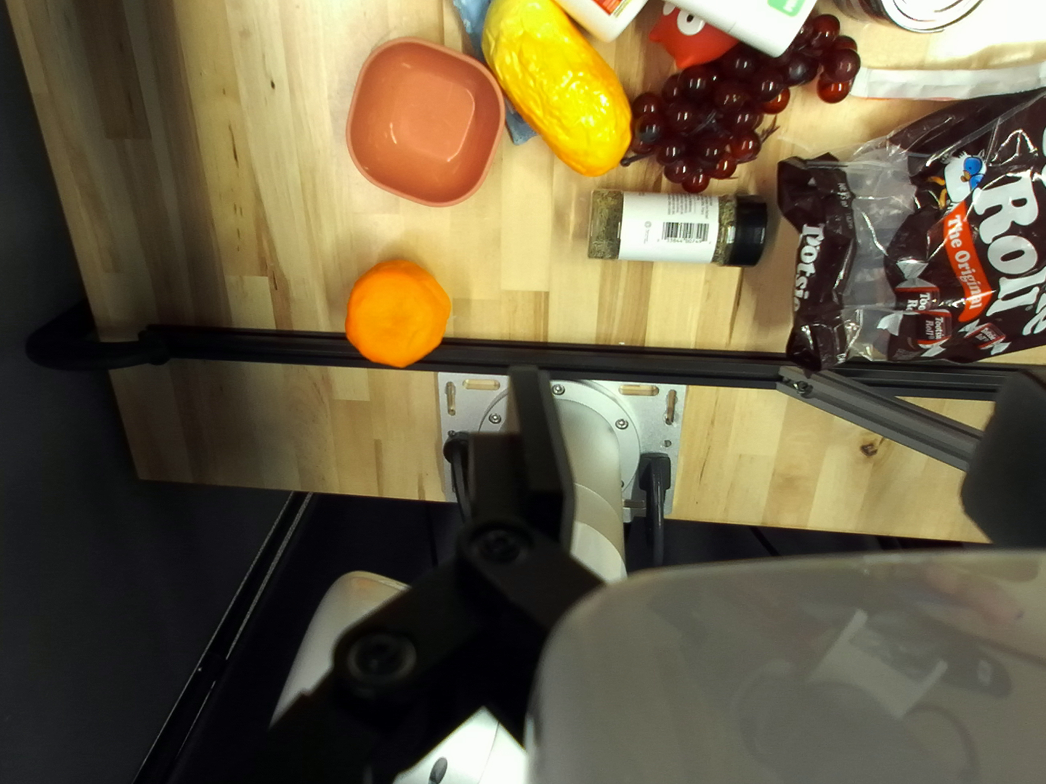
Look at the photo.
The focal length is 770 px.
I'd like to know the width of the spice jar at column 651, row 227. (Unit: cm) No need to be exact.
Something like 4 centimeters.
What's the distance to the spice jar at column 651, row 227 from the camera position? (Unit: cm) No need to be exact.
Depth: 47 centimeters.
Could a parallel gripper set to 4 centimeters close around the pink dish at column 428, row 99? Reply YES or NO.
NO.
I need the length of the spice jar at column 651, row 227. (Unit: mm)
Somewhere around 107 millimeters.
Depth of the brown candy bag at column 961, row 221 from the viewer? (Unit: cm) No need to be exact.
The camera is 45 centimeters from the brown candy bag at column 961, row 221.
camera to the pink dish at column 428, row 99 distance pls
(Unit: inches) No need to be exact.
The camera is 19 inches from the pink dish at column 428, row 99.
